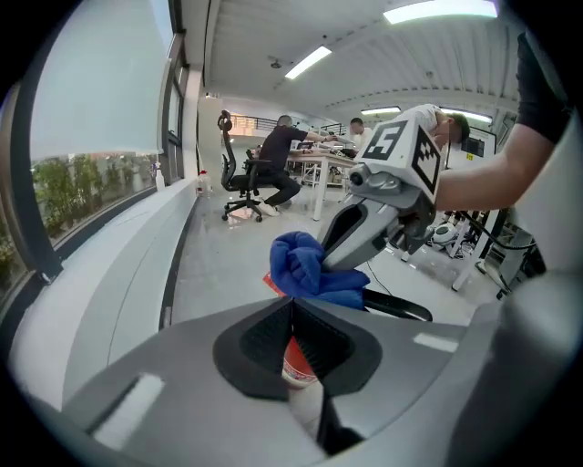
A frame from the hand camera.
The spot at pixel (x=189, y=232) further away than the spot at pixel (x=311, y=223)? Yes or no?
no
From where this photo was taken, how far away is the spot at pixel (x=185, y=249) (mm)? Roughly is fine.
894
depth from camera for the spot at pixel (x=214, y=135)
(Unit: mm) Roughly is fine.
1946
